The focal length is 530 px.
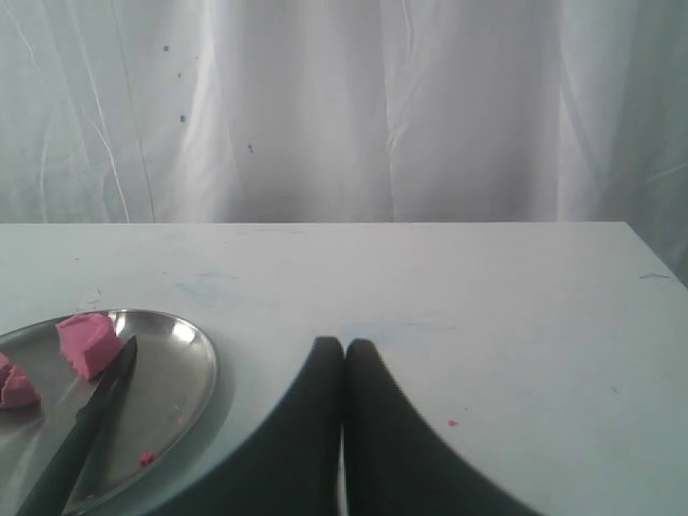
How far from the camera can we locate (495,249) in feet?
1.939

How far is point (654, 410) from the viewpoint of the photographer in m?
0.350

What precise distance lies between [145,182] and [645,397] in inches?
27.31

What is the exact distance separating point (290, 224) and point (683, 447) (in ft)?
1.659

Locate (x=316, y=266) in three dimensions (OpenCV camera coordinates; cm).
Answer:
(-2.9, 3.6, 58.8)

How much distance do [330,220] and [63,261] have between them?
0.352 metres

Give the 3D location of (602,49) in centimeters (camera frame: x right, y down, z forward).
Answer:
(29.6, -20.9, 60.9)

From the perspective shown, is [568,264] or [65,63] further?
[65,63]

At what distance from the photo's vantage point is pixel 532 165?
68.9 centimetres

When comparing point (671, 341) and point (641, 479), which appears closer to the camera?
point (641, 479)

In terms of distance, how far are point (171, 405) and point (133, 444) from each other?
38mm

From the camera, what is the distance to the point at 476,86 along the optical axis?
662 mm

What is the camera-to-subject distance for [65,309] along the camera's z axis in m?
0.548

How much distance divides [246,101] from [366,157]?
179mm

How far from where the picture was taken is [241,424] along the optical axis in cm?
36.6

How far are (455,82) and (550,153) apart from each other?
15.2 centimetres

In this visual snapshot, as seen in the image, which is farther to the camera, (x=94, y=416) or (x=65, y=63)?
(x=65, y=63)

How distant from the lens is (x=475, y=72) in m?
0.655

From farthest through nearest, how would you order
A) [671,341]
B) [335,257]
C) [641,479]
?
[335,257], [671,341], [641,479]

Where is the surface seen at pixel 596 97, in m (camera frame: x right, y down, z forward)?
(0.300, -0.162, 0.632)

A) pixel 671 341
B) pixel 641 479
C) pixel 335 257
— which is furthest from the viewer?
pixel 335 257

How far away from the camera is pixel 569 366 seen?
39.7 cm

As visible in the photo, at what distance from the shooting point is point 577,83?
63.4 centimetres
